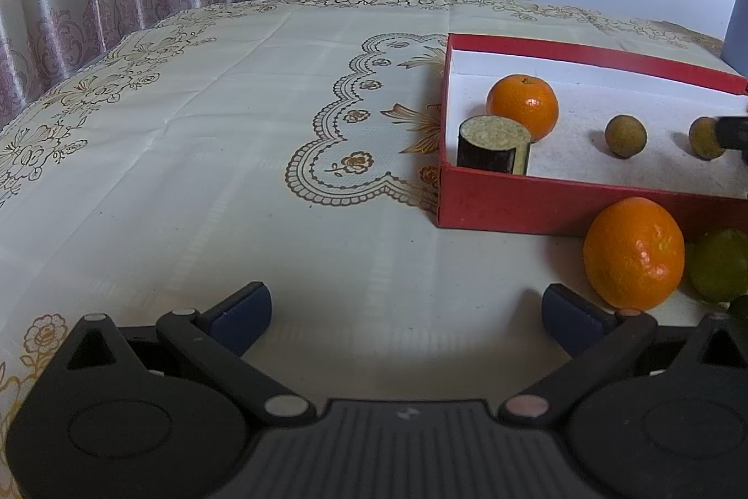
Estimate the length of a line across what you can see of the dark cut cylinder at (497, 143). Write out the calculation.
True size ~ 3.2 cm
Endpoints: (458, 138), (529, 148)
Size in the image = sqrt((529 - 458)**2 + (148 - 138)**2) = 72 px
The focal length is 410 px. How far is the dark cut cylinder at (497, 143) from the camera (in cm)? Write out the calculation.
Depth = focal length * true size / size in the image = 410 * 3.2 / 72 = 18.2 cm
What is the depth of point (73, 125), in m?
0.27
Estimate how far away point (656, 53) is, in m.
0.43
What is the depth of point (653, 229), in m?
0.13
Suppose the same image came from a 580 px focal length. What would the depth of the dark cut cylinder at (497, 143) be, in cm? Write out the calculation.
Depth = focal length * true size / size in the image = 580 * 3.2 / 72 = 25.8 cm
